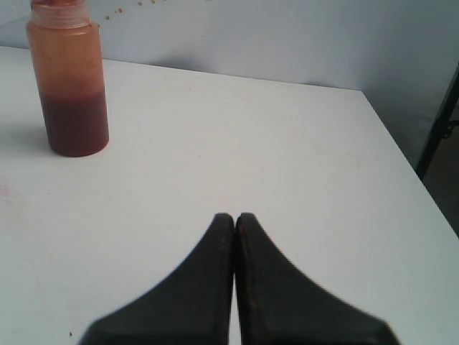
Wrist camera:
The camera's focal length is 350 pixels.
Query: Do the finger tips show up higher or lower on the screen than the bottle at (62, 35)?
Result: lower
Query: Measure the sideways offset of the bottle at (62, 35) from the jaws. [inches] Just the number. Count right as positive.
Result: -6.5
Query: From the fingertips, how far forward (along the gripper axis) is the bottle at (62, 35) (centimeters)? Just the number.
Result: 27.6
